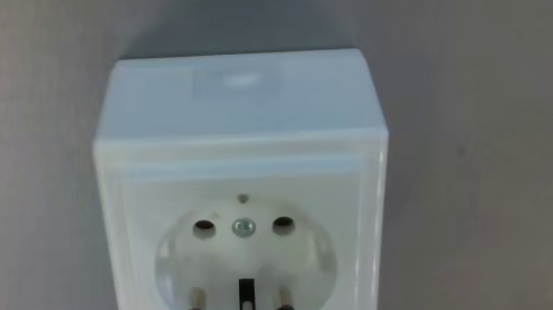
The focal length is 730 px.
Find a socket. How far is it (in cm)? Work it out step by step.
Location: (240, 162)
Opposite edges: (103, 210), (382, 199)
Span in pixels = √((382 − 103)² + (210 − 199)²) = 279 px
Physical span ≈ 5.8 cm
Depth = focal length × physical span ÷ span in pixels = 730 × 5.8 ÷ 279 = 15.2 cm
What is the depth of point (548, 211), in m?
0.211
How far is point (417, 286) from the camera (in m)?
0.225
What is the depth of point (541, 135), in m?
0.198
